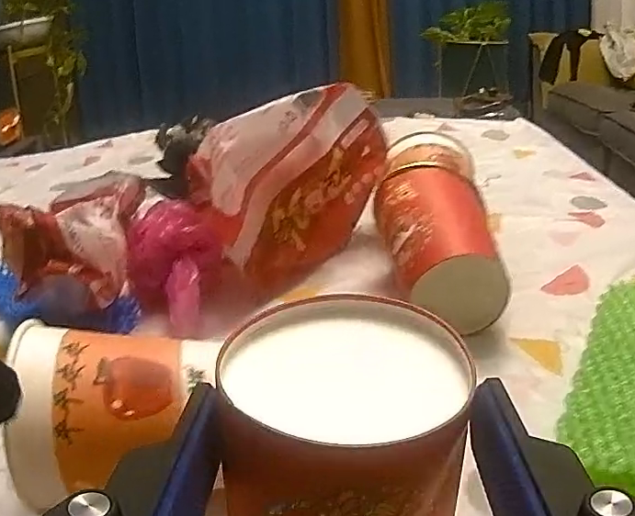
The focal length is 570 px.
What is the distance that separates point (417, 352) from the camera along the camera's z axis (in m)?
0.117

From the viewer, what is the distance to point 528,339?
27.4 centimetres

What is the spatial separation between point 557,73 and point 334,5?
1.358m

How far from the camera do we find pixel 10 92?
7.046ft

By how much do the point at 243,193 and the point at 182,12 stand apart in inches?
128.01

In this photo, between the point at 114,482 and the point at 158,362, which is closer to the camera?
the point at 114,482

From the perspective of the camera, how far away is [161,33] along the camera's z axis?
3170 mm

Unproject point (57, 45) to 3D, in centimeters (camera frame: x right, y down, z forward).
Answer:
(-115.4, -93.1, 219.3)

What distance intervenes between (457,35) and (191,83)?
2.230 metres

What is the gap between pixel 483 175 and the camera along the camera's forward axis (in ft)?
1.670

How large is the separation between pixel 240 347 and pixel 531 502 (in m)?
0.067

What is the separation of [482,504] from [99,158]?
618mm

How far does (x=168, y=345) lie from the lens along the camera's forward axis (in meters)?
0.191

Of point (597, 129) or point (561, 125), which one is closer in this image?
point (597, 129)

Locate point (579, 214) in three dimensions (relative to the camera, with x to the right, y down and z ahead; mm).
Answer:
(207, -35, 415)

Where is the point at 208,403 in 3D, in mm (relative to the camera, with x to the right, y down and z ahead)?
(-22, 29, 111)

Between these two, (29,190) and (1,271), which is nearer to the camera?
(1,271)

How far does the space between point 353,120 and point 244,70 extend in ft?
10.259

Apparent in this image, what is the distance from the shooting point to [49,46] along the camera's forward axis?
7.060ft

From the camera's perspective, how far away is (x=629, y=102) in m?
2.022

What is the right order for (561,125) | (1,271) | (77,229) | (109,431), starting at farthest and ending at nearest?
(561,125)
(1,271)
(77,229)
(109,431)

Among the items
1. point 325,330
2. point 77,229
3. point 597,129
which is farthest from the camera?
point 597,129

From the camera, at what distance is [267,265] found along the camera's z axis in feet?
1.064
